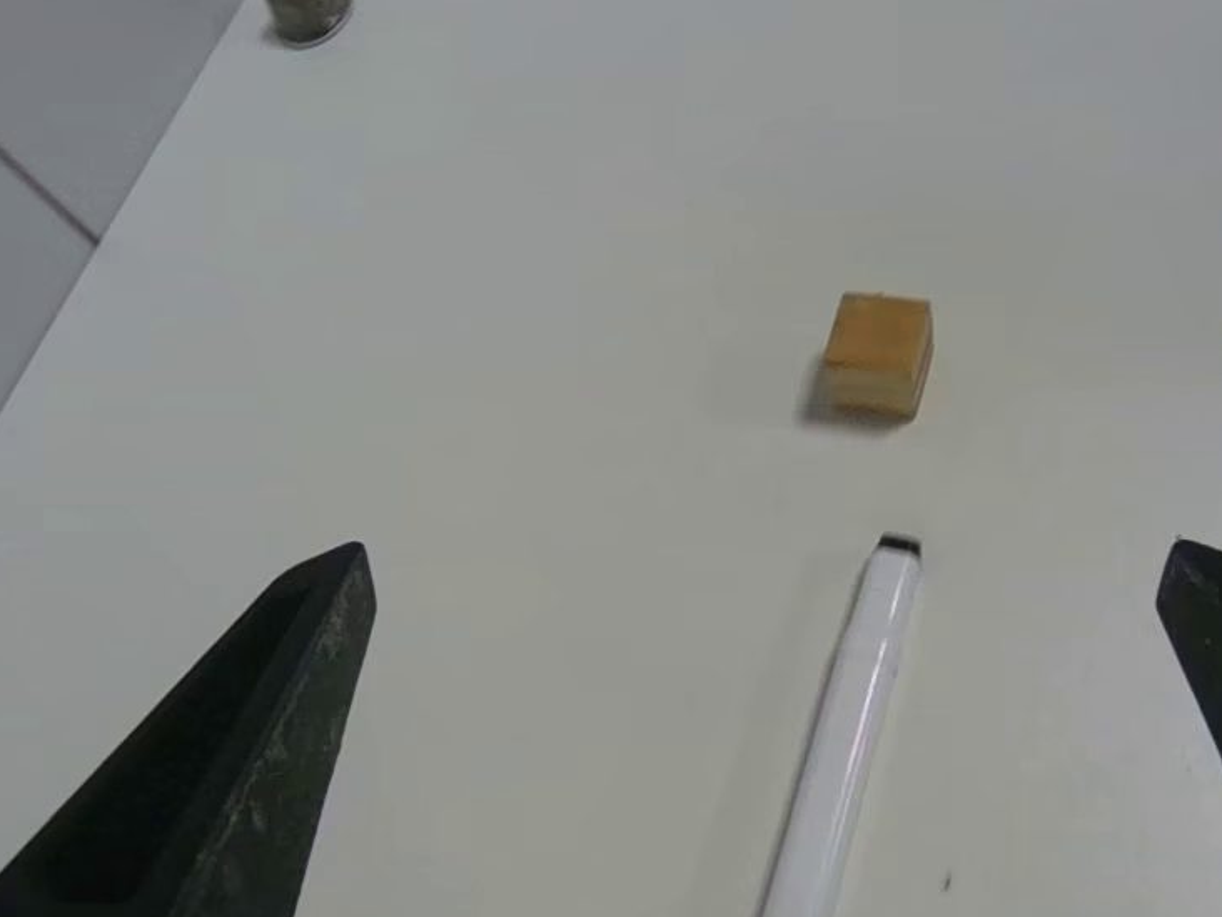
Can I get the width of the small tan wooden cube? In m, please. Just the number.
Answer:
0.029
I want to know how far the small tan wooden cube is from the camera. In m, please. Just the number.
Answer:
0.302
